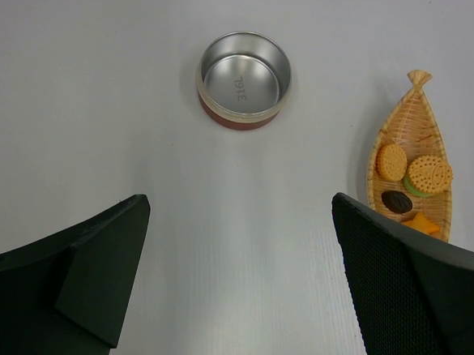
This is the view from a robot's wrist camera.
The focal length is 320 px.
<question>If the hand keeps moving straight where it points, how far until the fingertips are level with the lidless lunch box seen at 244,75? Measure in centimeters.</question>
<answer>26.9 centimeters</answer>
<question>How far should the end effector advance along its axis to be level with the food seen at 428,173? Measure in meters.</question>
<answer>0.154 meters</answer>
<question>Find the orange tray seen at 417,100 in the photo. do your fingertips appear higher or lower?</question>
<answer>Lower</answer>
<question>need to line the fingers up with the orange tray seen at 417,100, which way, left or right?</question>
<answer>Right</answer>
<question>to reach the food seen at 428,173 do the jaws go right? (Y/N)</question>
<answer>Y</answer>
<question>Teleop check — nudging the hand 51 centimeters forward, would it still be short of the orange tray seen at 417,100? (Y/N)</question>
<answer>N</answer>
